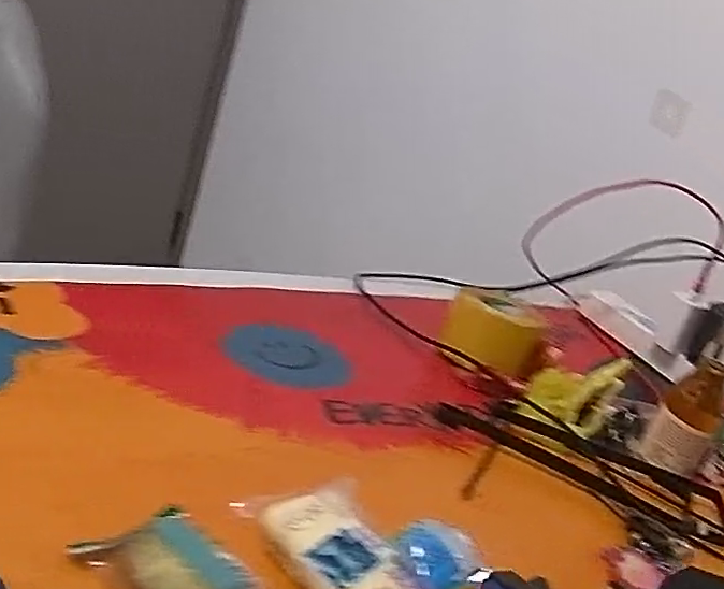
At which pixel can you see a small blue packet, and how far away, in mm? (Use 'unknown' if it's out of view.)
(x=433, y=555), 372 mm

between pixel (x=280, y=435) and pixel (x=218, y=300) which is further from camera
pixel (x=218, y=300)

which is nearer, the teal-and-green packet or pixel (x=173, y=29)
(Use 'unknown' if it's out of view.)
teal-and-green packet

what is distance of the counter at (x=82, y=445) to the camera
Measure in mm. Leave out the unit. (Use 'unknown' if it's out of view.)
403

